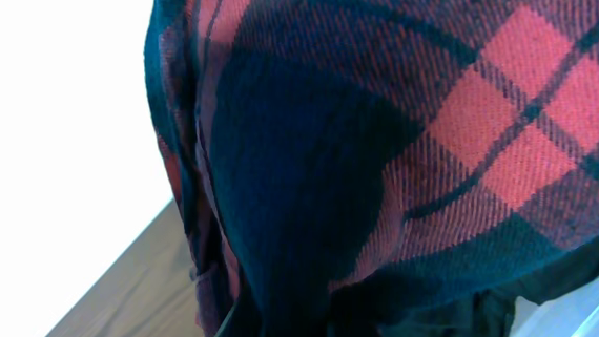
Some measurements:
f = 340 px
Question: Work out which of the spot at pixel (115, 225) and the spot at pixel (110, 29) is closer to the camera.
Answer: the spot at pixel (110, 29)

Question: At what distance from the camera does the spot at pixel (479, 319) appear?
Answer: roughly 0.320 meters

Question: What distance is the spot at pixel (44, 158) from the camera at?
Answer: roughly 0.396 meters

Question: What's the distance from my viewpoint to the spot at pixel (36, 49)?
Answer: roughly 0.333 meters

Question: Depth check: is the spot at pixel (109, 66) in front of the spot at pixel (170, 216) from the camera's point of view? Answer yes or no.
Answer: yes

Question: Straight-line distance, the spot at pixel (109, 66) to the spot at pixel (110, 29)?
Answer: roughly 0.042 meters

